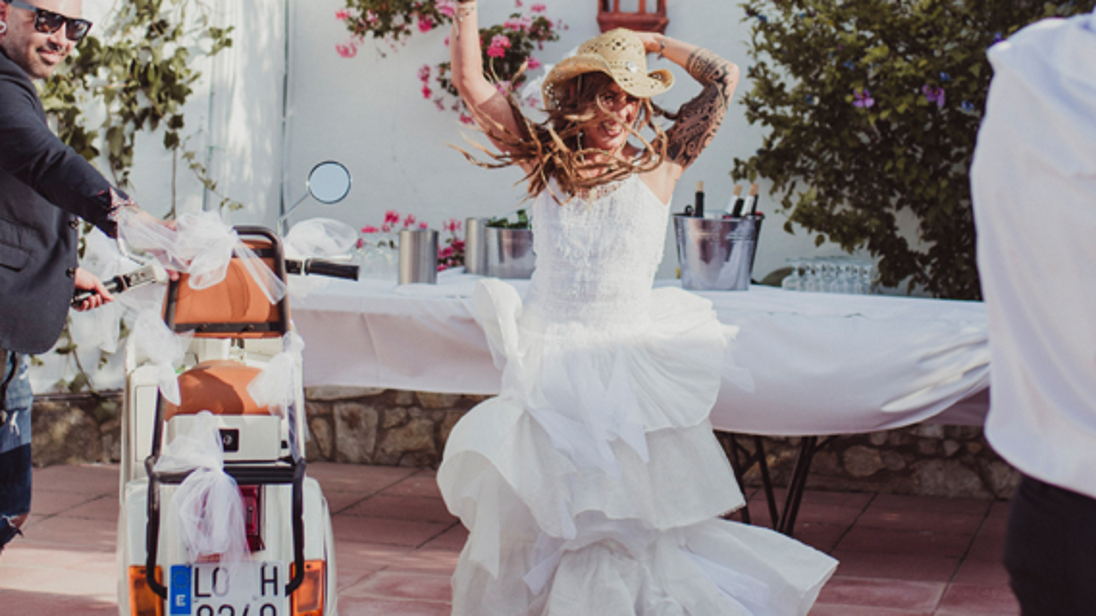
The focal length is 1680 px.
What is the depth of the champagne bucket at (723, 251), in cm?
582.0
